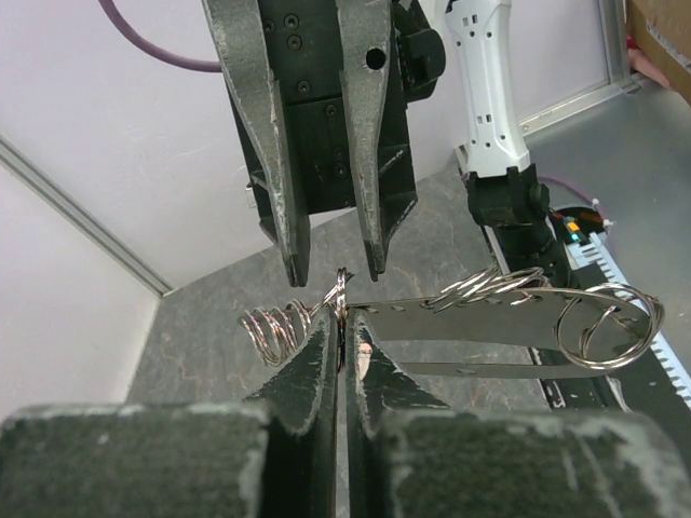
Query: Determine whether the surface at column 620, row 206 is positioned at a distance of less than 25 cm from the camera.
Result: No
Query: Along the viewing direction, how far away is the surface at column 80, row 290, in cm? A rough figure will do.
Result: 90 cm
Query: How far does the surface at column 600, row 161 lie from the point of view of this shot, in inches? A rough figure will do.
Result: 27 in
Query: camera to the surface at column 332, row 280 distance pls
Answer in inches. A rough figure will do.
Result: 32 in
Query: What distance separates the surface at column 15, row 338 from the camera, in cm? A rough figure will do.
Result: 76 cm
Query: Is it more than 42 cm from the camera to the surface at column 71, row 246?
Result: Yes
